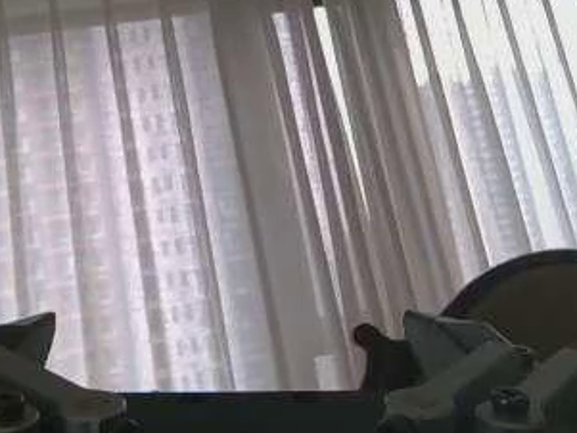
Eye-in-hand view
Pixel (183, 135) lies at roughly 2.54 meters from the camera.
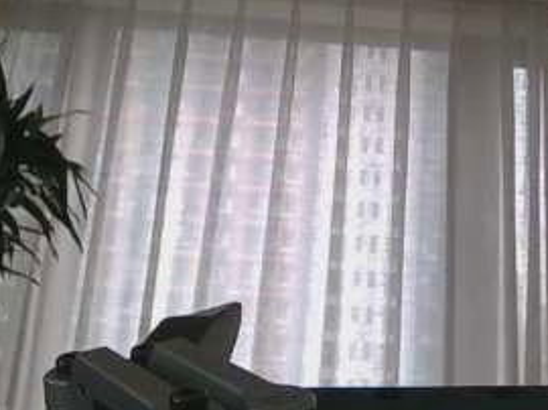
Pixel (185, 187) lies at roughly 2.65 meters from the camera.
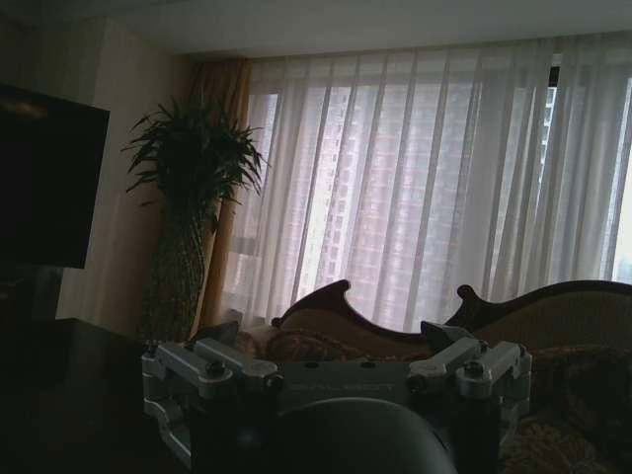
Pixel (352, 125) lies at roughly 2.54 meters from the camera.
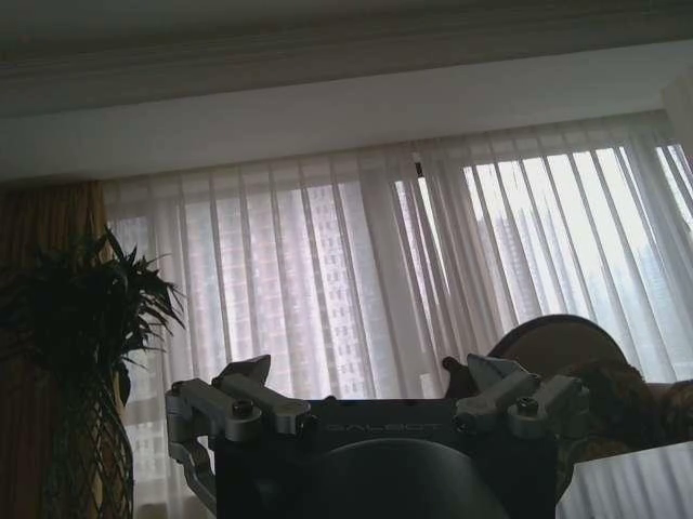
Pixel (36, 235) lies at roughly 2.36 meters from the camera.
